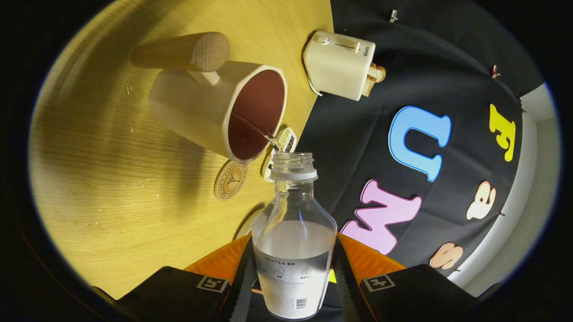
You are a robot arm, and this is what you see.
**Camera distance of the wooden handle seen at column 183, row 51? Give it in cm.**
It's 5.0 centimeters away.

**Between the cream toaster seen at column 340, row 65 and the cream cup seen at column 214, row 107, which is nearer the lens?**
The cream cup, I think.

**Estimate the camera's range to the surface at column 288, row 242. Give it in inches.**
Maybe 4.0 inches.

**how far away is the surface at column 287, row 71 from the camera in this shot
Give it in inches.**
The depth is 14.0 inches.

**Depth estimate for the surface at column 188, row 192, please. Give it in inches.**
Approximately 8.1 inches.

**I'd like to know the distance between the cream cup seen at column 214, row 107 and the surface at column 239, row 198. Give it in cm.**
It comes to 31.7 centimeters.

